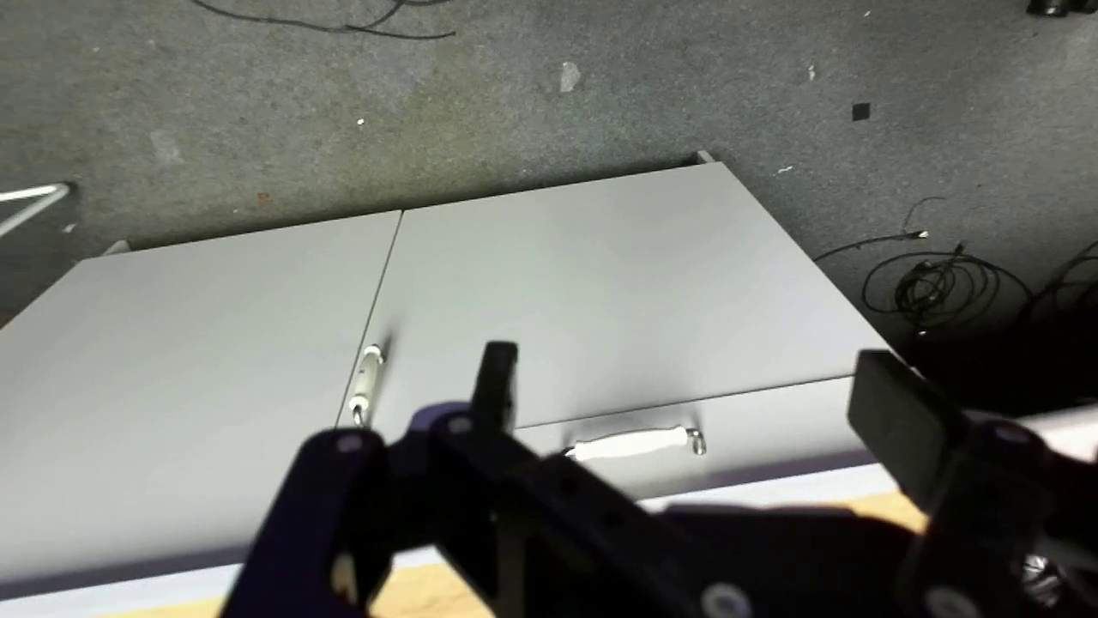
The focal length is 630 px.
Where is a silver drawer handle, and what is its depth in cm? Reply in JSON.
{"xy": [635, 443], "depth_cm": 58.7}
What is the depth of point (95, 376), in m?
0.83
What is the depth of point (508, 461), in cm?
10.2
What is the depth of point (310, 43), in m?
1.16
